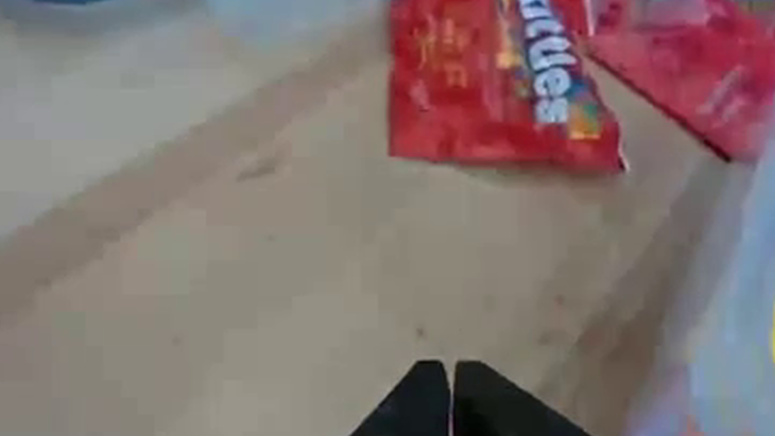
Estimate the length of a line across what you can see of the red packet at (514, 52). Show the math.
Physical size ≈ 6.2 cm
Endpoints: (392, 50), (586, 54)
Apparent size = sqrt((586 - 392)^2 + (54 - 50)^2) = 194 px
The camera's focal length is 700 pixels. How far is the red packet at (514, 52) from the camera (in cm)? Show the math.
Distance = focal length * physical size / apparent size = 700 * 6.2 / 194 = 22.4 cm
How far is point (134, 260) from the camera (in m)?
0.166
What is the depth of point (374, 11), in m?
0.233
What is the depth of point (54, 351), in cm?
15.0
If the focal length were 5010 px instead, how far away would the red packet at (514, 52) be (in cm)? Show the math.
Distance = focal length * physical size / apparent size = 5010 * 6.2 / 194 = 160.1 cm
